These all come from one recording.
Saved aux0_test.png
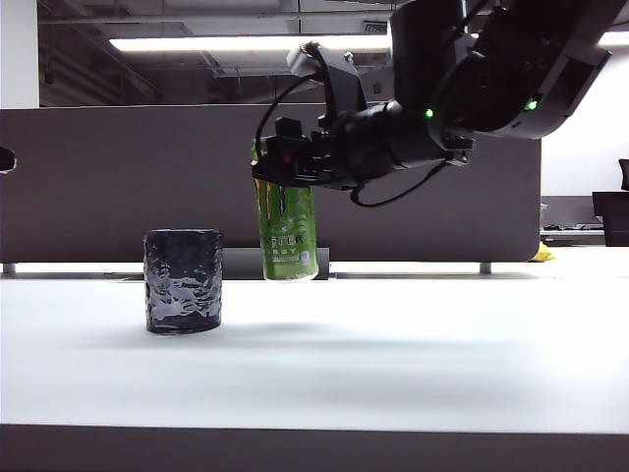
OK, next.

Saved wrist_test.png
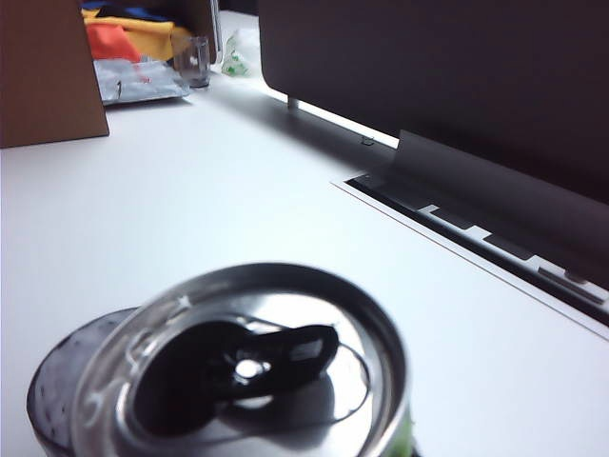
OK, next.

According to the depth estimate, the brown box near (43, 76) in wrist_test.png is 0.59 m from the camera.
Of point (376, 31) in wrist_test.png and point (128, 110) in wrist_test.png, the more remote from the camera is point (128, 110) in wrist_test.png.
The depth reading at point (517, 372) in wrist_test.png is 0.30 m.
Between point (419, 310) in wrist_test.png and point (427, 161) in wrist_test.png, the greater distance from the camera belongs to point (427, 161) in wrist_test.png.
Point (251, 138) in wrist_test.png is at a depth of 0.69 m.
